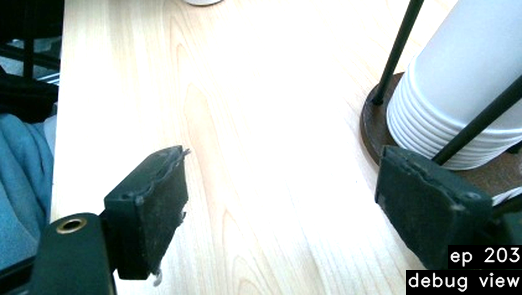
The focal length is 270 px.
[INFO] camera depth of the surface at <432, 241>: 7.0cm
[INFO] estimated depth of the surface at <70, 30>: 30.7cm
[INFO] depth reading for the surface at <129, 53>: 27.8cm
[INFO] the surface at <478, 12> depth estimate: 11.7cm
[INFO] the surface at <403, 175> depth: 8.1cm
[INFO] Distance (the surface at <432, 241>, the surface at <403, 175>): 2.0cm
